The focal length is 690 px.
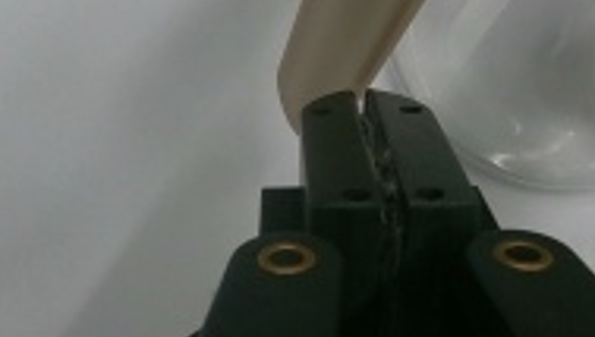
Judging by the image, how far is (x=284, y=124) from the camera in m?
0.153

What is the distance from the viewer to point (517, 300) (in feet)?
0.222

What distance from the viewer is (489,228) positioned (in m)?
0.084

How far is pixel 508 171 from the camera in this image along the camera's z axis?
0.156m

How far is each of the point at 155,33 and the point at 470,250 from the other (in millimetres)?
104

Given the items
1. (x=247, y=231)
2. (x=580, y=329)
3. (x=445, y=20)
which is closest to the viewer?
(x=580, y=329)

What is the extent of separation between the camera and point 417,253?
0.271 feet

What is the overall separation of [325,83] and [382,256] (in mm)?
43

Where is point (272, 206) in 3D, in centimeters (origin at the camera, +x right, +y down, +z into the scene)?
(-0.3, 0.5, 9.2)

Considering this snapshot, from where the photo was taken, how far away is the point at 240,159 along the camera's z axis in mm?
149

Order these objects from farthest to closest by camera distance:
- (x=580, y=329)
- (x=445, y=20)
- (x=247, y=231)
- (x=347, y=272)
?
(x=445, y=20) > (x=247, y=231) > (x=347, y=272) > (x=580, y=329)

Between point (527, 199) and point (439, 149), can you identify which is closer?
point (439, 149)

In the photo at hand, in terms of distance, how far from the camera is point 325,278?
7.3 centimetres

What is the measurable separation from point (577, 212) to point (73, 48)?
12.0 centimetres

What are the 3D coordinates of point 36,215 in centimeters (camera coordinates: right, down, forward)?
(-5.3, 1.0, 13.9)

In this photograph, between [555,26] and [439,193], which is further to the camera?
[555,26]

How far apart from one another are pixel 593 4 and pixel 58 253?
0.143m

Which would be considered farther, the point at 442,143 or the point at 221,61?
the point at 221,61

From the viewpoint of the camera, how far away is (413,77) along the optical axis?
16.1 cm

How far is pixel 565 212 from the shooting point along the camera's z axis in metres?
0.155

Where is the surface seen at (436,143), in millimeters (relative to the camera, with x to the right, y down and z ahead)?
(20, -4, 97)

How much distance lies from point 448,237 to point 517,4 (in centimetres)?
11.0

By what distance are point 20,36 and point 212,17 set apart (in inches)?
1.68
